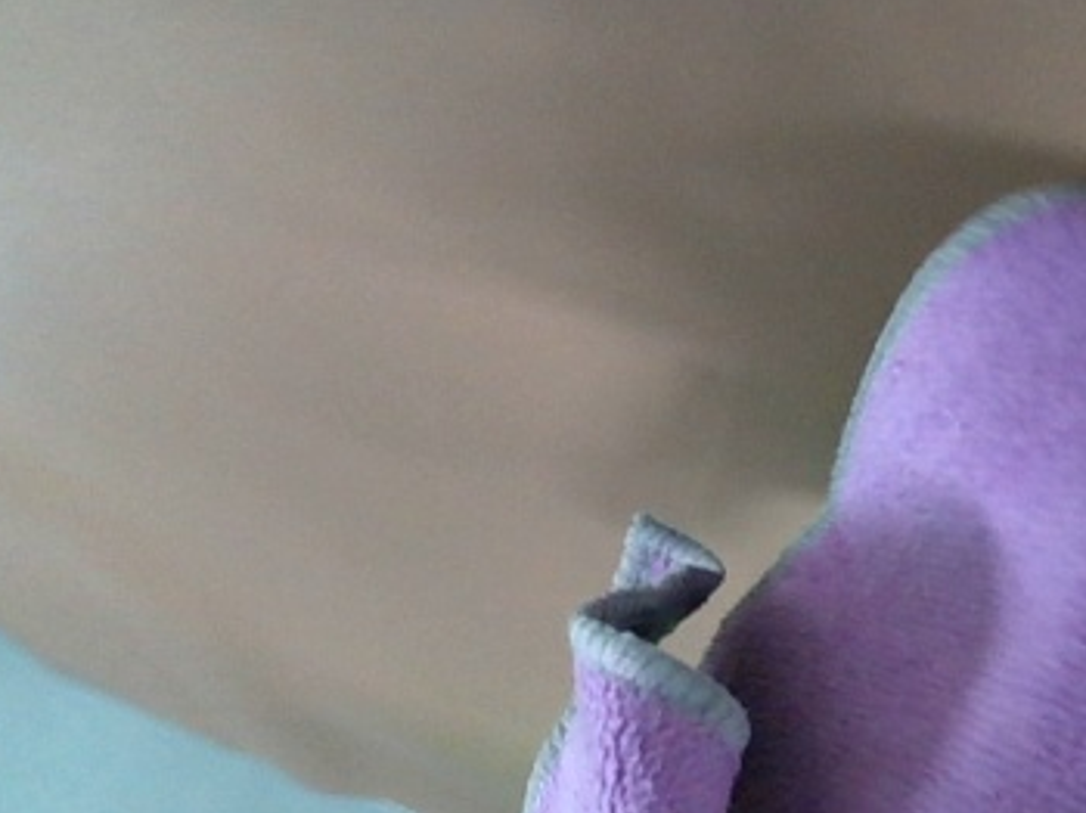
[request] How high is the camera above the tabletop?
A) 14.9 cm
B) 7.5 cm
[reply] A)
